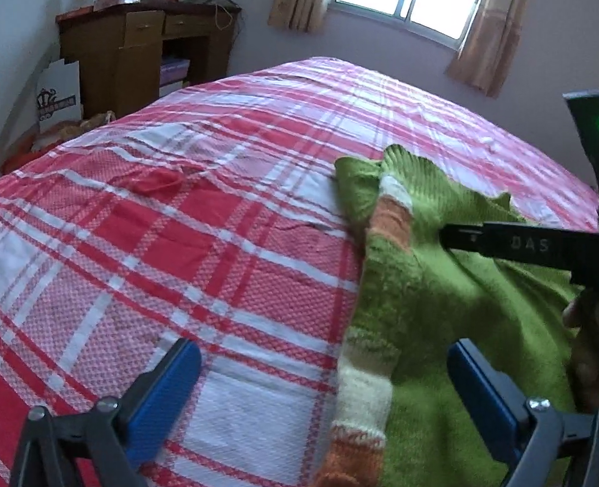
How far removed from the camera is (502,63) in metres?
1.33

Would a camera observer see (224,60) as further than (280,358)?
Yes

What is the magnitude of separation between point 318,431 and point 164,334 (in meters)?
0.07

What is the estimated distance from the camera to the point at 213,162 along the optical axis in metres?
0.21

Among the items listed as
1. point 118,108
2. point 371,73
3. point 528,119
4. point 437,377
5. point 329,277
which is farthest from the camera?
point 528,119

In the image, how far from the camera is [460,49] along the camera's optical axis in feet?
4.67

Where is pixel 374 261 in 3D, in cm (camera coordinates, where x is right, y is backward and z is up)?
(3.4, -13.1, -0.8)

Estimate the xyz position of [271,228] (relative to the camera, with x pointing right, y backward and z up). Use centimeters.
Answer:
(-1.6, -17.2, 0.8)

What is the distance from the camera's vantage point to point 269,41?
176.9 centimetres

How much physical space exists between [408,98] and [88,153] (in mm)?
780

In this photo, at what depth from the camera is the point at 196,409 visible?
92 millimetres

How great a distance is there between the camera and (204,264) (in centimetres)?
14.1

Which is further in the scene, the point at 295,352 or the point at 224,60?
the point at 224,60

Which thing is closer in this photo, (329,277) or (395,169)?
(329,277)

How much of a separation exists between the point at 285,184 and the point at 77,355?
0.17 m

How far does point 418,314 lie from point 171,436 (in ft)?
0.39

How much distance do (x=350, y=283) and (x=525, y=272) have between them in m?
0.14

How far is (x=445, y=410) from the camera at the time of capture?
10.3 cm

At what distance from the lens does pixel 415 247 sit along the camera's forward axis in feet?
0.50

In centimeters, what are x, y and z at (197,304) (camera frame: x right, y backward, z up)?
(-4.6, -12.5, -2.7)

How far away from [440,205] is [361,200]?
0.07 meters

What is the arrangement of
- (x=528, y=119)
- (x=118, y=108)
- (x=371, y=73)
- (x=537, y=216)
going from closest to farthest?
(x=537, y=216)
(x=371, y=73)
(x=118, y=108)
(x=528, y=119)

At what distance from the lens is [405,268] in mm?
132
